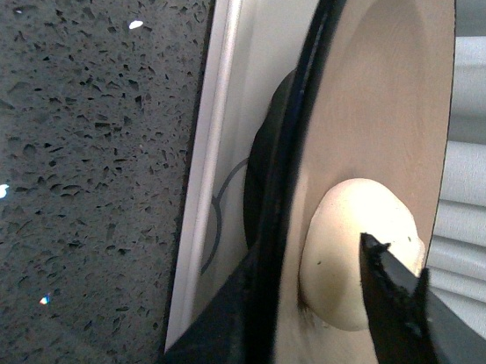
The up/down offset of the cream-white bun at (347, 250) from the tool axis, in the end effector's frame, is 1.8 cm down.
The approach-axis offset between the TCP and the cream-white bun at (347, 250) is 1.7 cm.
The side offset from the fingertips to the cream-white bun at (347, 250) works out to 1.5 cm right.
